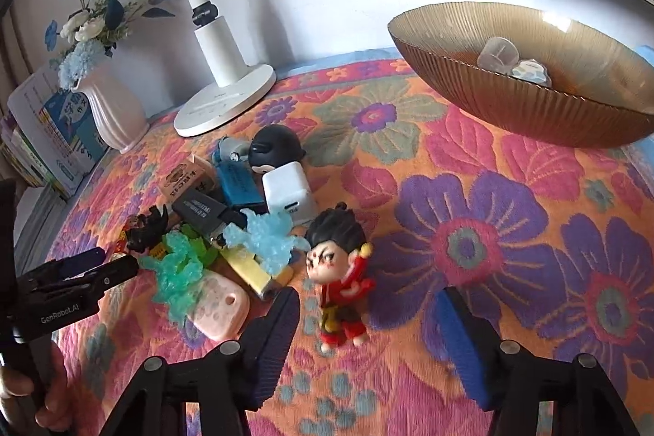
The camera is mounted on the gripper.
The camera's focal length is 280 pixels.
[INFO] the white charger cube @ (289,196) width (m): 0.026
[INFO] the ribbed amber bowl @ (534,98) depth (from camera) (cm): 11.1
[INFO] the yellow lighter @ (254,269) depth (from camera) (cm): 14.0
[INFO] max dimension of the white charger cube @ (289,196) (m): 0.037
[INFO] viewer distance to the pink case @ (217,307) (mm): 129
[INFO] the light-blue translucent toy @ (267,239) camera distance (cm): 13.6
